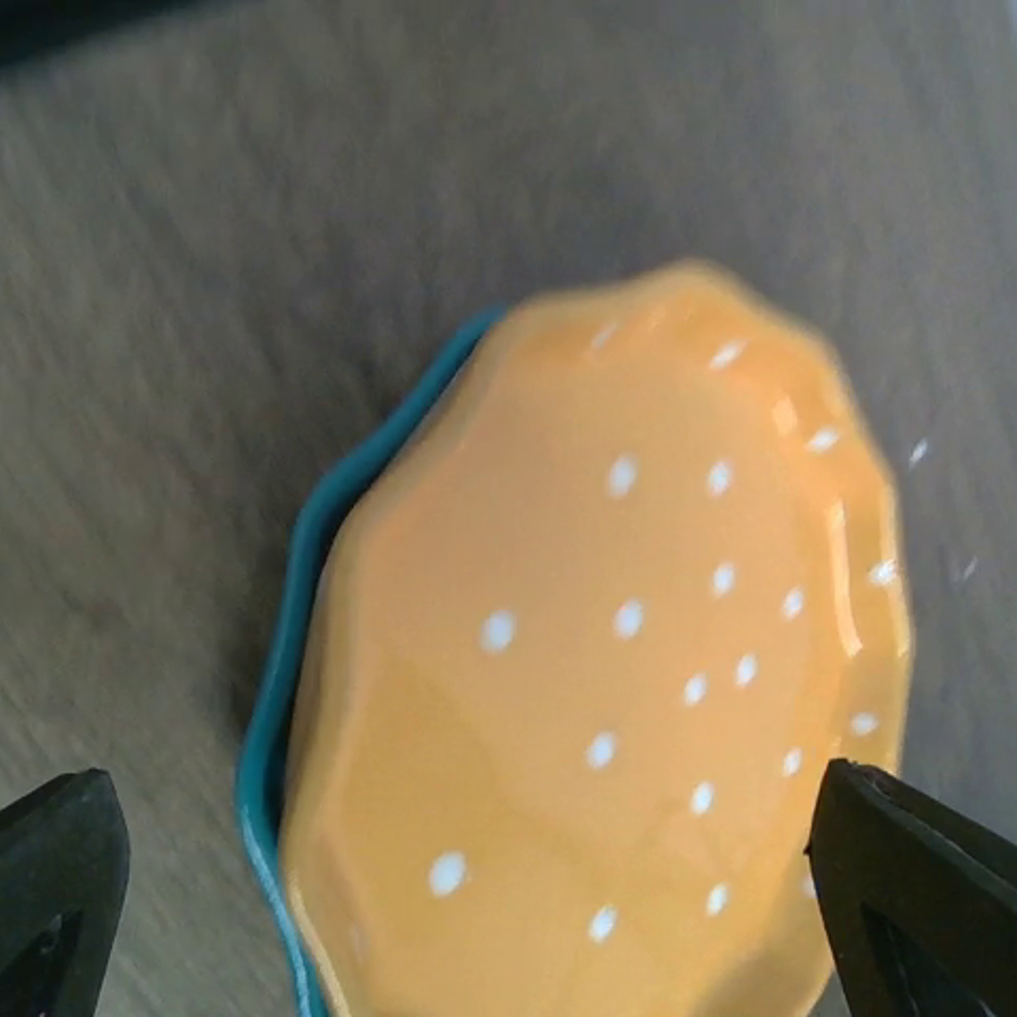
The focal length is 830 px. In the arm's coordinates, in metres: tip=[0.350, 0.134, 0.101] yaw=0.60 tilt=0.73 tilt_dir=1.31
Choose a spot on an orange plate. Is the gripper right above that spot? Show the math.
Orange plate: at (609, 623)
Where the gripper would land: (227, 695)
Error right in the picture ≈ 0.080 m
Error up in the picture ≈ 0.011 m
Picture right, in the arm's axes = (cos(yaw), sin(yaw)) = (cos(0.60), sin(0.60)) = (0.825, 0.565)
Picture up, in the arm's axes = (-sin(yaw), cos(yaw)) = (-0.565, 0.825)
Move = error right × picture right + error up × picture up = 0.080 × (0.825, 0.565) + 0.011 × (-0.565, 0.825) = (0.060, 0.054) m
New position = tip + move = (0.350, 0.134) + (0.060, 0.054) = (0.410, 0.188) m
Distance to move = √(0.060² + 0.054²) = 0.081 m
Lined up (within 0.02 m)? 0.081 ≥ 0.02, so no
